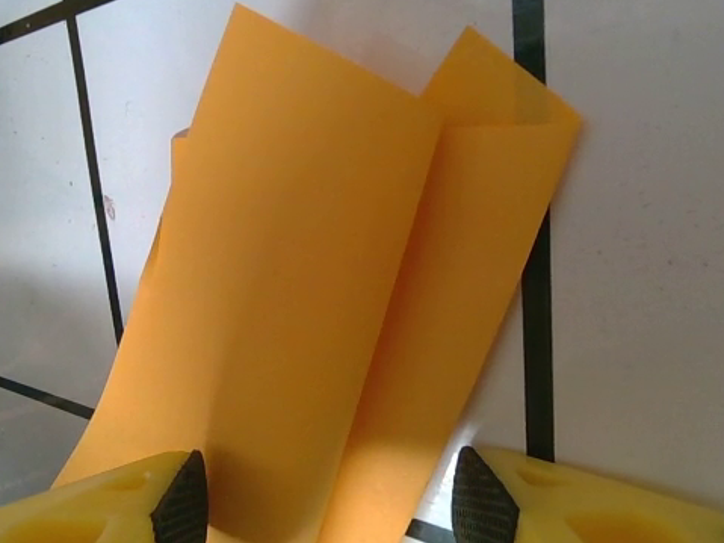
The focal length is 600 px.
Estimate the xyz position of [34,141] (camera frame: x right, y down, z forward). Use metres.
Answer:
(-0.083, -0.033, 0.144)

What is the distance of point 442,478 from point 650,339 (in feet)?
0.132

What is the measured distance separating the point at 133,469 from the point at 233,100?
5.7cm

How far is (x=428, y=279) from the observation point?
86 mm

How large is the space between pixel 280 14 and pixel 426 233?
4.4cm

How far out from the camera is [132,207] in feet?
0.418

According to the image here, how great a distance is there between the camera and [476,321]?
8.5 cm

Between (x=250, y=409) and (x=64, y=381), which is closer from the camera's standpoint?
(x=250, y=409)

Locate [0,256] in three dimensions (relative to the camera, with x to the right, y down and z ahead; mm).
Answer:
(-106, -4, 167)

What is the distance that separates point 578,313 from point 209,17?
0.258 ft

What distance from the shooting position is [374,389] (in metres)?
0.094

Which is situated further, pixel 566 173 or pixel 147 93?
pixel 147 93

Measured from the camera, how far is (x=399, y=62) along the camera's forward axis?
8.6 centimetres

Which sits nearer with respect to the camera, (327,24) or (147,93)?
(327,24)

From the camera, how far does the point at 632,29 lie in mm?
69

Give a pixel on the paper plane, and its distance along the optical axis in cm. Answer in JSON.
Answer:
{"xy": [321, 315], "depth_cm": 8.9}

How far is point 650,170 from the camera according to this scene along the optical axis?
2.82 inches

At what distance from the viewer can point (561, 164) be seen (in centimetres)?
7.6
